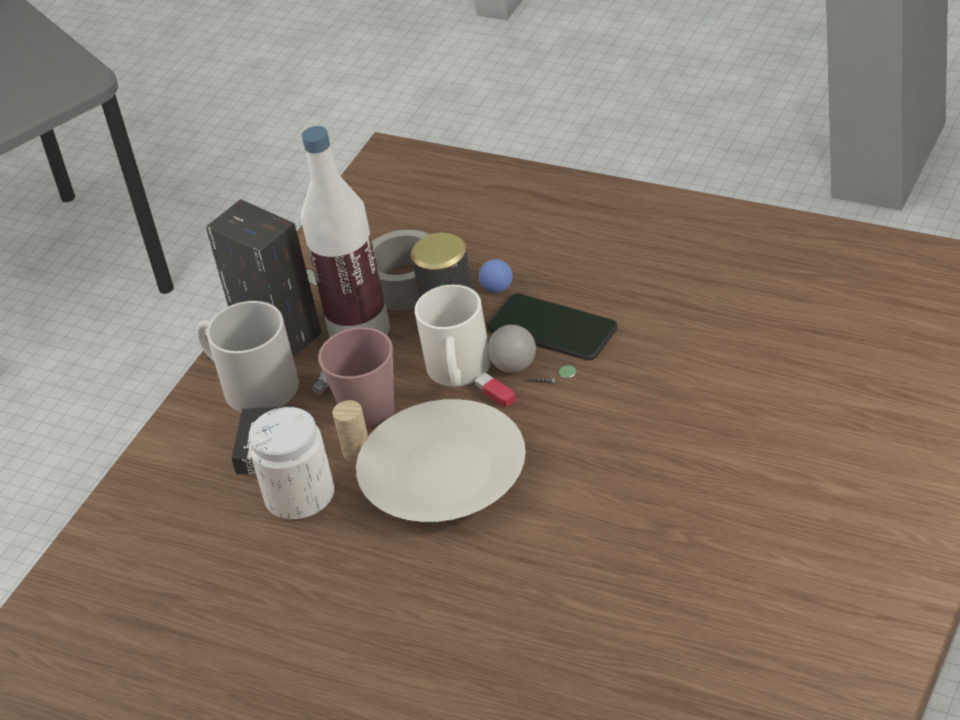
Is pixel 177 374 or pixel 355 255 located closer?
pixel 355 255

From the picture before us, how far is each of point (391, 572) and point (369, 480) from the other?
129 millimetres

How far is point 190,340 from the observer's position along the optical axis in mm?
3737

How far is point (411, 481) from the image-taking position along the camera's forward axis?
2409 millimetres

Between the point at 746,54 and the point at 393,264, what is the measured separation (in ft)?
5.42

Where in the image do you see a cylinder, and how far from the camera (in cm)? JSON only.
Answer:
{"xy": [350, 428], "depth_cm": 241.5}

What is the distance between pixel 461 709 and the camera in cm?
216.5

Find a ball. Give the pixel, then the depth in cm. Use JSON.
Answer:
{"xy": [495, 276], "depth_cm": 260.8}

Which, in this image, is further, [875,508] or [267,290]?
[267,290]

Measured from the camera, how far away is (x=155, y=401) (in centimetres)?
363.1

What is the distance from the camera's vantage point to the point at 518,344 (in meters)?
2.49

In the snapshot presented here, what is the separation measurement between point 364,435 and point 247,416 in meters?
0.15

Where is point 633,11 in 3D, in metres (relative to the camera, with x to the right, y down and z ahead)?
(0.311, -0.707, 4.310)

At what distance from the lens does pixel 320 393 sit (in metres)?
2.53

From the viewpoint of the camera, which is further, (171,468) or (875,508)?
(171,468)

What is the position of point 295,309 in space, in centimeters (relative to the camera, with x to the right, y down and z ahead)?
(-22.3, -6.1, 256.6)

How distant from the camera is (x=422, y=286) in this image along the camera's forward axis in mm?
2532

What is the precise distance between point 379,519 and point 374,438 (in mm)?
110

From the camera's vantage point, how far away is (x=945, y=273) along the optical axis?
2554 millimetres
